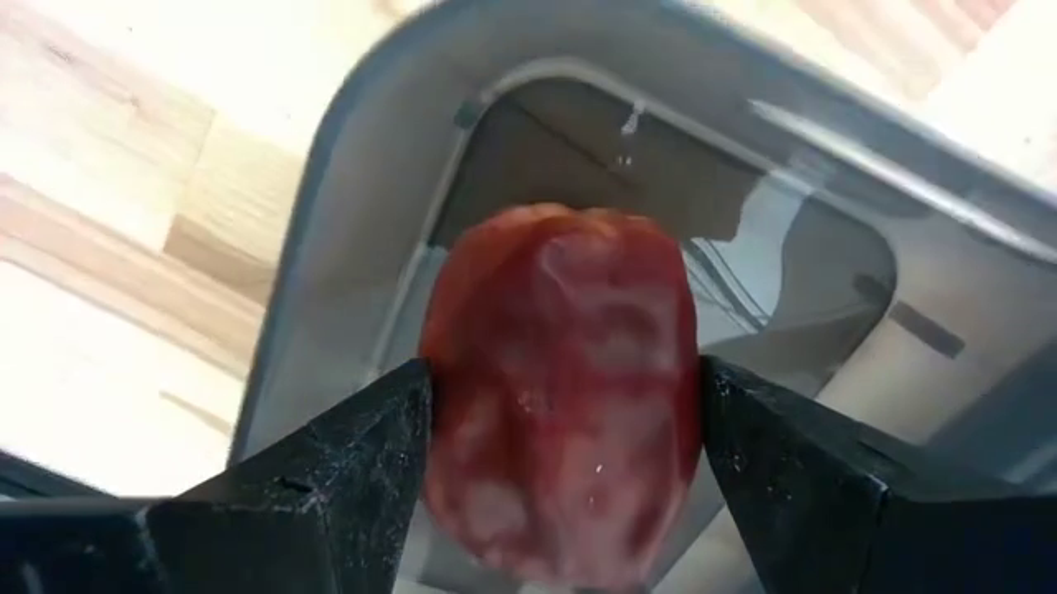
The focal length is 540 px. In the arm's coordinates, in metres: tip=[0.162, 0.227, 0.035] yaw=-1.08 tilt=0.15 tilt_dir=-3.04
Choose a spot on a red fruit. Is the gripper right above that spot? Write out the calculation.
Red fruit: at (562, 396)
Going straight down, the gripper lands at: (576, 385)
Offset right in the image ≈ -0.003 m
Offset up in the image ≈ 0.009 m, ignoring height (the point only appears below the landing spot because of the viewpoint)
Image right, in the arm's axes = (cos(yaw), sin(yaw)) = (cos(-1.08), sin(-1.08)) = (0.471, -0.882)
Image up, in the arm's axes = (-sin(yaw), cos(yaw)) = (0.882, 0.471)
Move = offset right × image right + offset up × image up = -0.003 × (0.471, -0.882) + 0.009 × (0.882, 0.471) = (0.007, 0.007) m
Goal = tip + move = (0.162, 0.227) + (0.007, 0.007) = (0.169, 0.234) m
Length of the move = √(0.007² + 0.007²) = 0.010 m
Lined up (within 0.02 m)? 0.010 < 0.02, so yes
